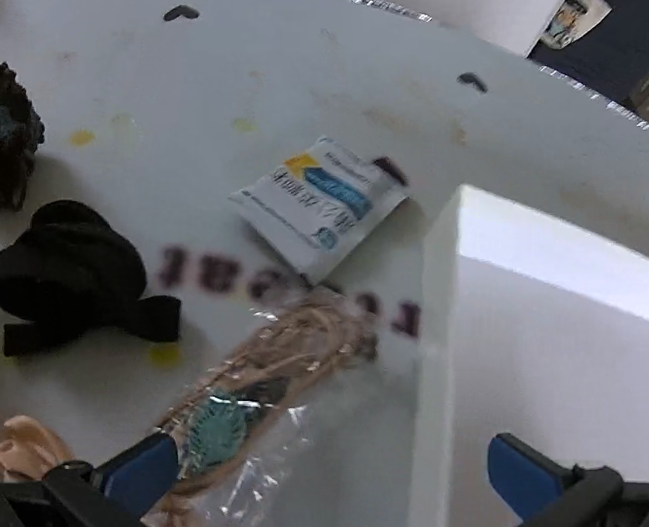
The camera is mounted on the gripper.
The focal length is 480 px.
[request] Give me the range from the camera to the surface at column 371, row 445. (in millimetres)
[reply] Maybe 204 mm.
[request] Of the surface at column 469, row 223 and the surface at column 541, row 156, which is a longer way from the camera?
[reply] Probably the surface at column 541, row 156.
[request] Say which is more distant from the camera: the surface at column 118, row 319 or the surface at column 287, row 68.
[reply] The surface at column 287, row 68 is more distant.
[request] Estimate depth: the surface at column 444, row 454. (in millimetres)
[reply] About 161 mm.
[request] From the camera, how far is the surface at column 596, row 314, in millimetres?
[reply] Approximately 278 mm.
